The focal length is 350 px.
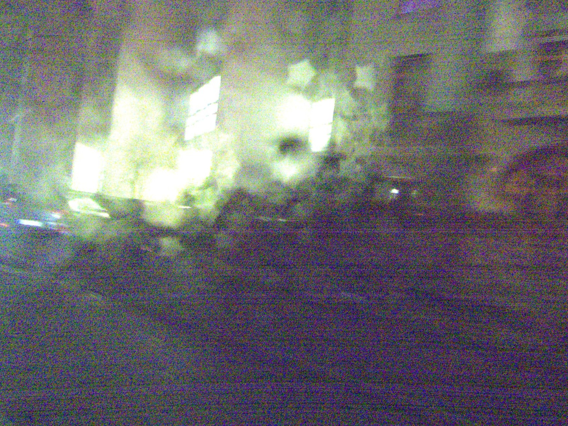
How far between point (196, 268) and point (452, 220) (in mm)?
5625

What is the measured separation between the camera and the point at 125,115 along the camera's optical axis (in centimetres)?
2169

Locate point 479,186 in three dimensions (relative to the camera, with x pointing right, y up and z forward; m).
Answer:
(5.03, 0.66, 8.82)

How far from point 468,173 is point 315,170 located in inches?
222

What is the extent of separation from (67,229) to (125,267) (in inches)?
70.9

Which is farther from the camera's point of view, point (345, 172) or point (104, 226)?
point (104, 226)

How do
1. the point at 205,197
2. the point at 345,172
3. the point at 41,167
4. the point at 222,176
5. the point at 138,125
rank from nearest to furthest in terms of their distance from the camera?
1. the point at 345,172
2. the point at 205,197
3. the point at 222,176
4. the point at 138,125
5. the point at 41,167

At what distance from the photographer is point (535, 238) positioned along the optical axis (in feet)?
16.7

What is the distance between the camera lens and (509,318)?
5280 millimetres

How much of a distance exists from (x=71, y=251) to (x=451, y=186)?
1087 centimetres

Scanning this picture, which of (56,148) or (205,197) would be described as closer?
(205,197)

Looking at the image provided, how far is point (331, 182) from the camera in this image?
7946 millimetres

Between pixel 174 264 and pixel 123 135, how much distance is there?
15.9m

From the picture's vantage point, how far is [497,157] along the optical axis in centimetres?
867

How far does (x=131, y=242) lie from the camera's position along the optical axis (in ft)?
32.0

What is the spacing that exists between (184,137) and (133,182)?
439 centimetres

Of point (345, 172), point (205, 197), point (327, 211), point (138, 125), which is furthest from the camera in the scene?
point (138, 125)

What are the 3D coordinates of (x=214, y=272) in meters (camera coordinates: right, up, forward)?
(-1.56, -1.31, 8.00)

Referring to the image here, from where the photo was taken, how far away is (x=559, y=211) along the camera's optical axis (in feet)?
45.0

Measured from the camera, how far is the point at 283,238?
7363mm

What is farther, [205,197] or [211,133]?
[211,133]

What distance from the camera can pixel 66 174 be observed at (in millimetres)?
29996

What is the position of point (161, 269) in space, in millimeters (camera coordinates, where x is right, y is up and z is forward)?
(-2747, -1225, 7943)
